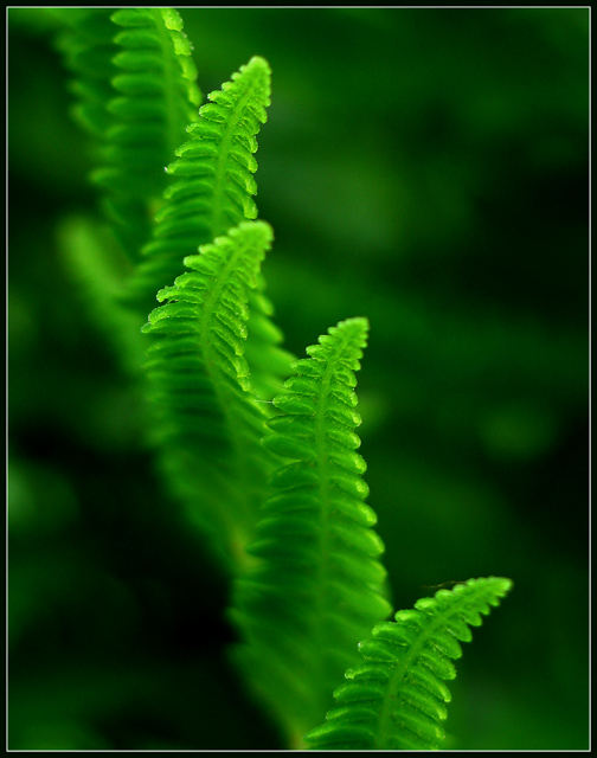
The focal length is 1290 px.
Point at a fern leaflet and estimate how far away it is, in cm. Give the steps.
Location: (313, 543)
Edge pixels: (291, 742), (341, 322)
Size in pixels = sqrt((341 - 291)^2 + (742 - 322)^2) = 423 px
True size: about 5.5 cm
Distance from the camera = focal length * true size / size in pixels = 1290 * 5.5 / 423 = 16.8 cm
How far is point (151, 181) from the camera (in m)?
0.18
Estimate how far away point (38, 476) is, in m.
0.22
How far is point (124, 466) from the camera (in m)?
0.23
